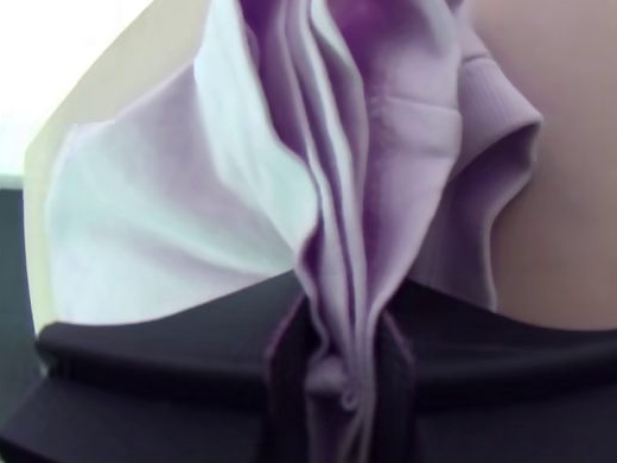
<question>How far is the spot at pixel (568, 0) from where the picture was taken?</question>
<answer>Maybe 6.9 centimeters.</answer>
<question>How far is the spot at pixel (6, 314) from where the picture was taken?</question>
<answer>Maybe 123.7 centimeters.</answer>
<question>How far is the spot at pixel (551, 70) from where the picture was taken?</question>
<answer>Maybe 7.6 centimeters.</answer>
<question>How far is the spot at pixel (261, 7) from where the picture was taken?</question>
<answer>Maybe 9.0 centimeters.</answer>
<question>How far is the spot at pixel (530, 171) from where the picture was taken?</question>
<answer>Maybe 8.1 centimeters.</answer>
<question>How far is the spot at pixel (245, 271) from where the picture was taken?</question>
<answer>Maybe 14.3 centimeters.</answer>
